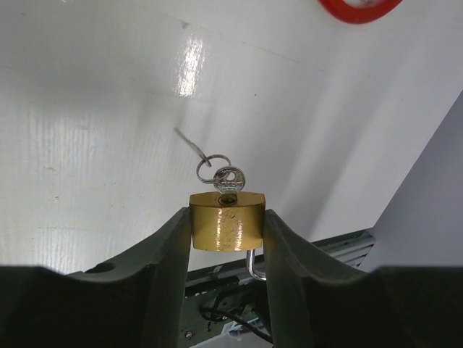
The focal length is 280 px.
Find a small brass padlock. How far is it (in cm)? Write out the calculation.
Location: (227, 221)
Endpoints: (227, 194), (227, 251)
Size in the image = 251 - 194 = 57 px
Real size ~ 2.8 cm
Depth = focal length * real size / size in the image = 280 * 2.8 / 57 = 13.8 cm
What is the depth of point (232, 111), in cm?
22.8
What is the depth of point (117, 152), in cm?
19.5
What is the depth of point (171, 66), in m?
0.183
